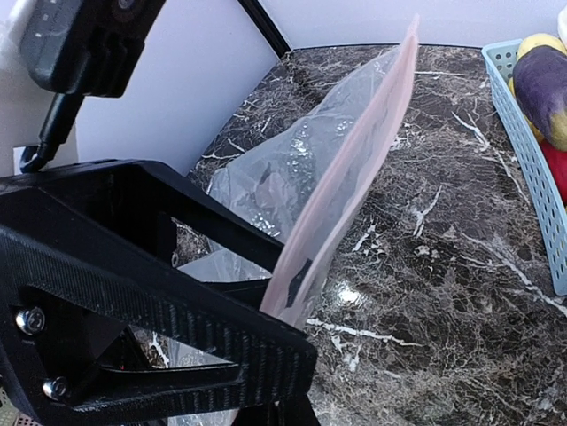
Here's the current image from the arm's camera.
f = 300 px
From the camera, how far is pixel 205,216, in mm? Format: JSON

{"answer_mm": 99}

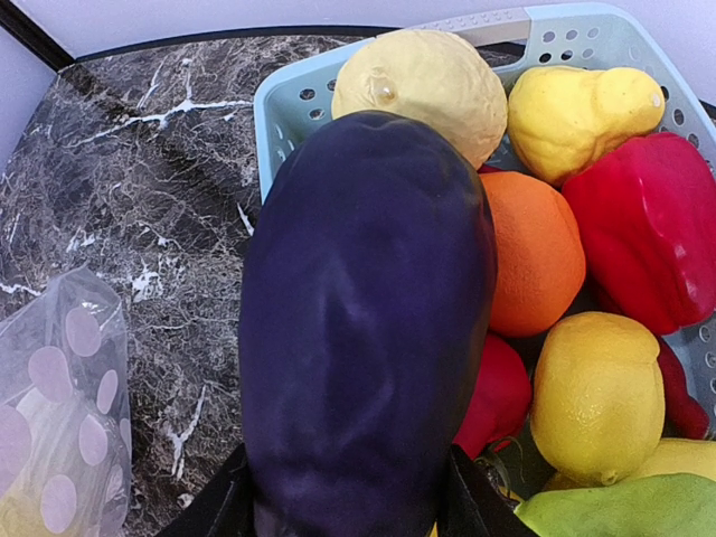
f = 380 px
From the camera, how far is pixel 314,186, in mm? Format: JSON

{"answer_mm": 86}

